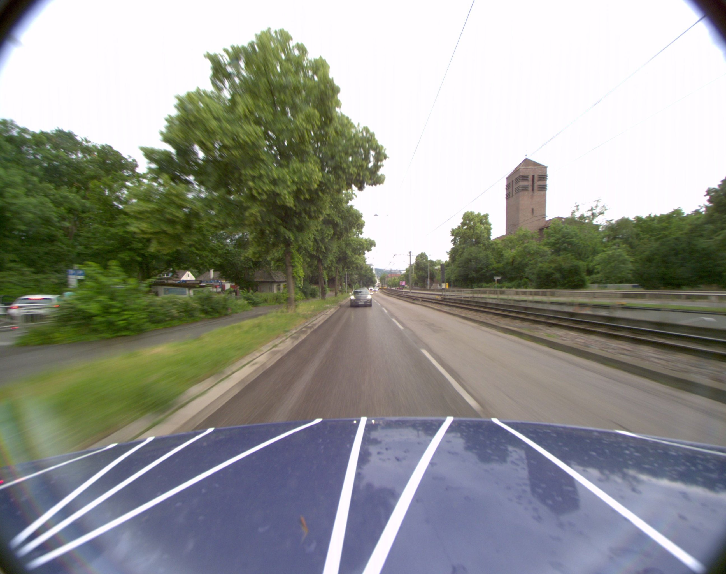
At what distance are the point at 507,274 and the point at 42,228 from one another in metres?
61.5

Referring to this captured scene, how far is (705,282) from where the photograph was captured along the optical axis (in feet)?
72.9

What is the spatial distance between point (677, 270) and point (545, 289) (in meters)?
12.4

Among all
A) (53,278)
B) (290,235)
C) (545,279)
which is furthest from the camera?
(545,279)

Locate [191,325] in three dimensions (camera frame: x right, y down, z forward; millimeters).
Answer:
(-7414, 1524, 10901)

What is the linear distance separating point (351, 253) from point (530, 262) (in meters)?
33.8

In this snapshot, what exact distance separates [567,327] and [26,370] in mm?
14893

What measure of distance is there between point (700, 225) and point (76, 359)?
6452 centimetres

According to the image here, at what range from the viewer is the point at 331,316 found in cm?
1449

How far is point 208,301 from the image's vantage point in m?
12.7

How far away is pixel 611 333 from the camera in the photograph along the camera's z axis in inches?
317

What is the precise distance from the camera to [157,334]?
889 centimetres

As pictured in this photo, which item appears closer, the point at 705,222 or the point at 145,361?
the point at 145,361

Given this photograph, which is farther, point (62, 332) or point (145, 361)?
point (62, 332)

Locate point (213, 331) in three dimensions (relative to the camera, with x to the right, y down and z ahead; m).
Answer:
(-5.41, 1.50, 9.14)

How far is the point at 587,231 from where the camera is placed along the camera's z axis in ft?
158

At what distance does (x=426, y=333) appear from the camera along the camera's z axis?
9.09 m

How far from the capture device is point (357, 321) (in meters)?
12.4

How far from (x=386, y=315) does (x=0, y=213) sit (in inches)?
1044

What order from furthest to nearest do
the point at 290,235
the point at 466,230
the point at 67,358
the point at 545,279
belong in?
1. the point at 466,230
2. the point at 545,279
3. the point at 290,235
4. the point at 67,358

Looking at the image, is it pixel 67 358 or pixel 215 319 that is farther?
pixel 215 319

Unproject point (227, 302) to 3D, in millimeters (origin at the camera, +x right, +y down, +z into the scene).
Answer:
(-7552, 695, 14008)

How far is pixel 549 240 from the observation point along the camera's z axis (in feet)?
156
